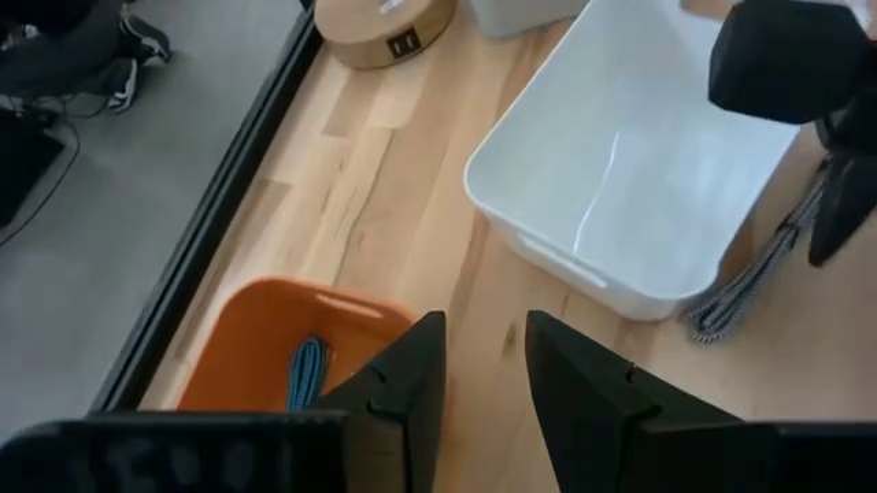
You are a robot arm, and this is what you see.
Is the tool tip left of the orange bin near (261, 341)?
No.
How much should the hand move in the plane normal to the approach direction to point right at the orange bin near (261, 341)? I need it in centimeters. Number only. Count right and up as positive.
(-12.9, -9.9)
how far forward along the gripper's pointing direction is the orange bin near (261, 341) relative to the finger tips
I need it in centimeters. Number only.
15.4
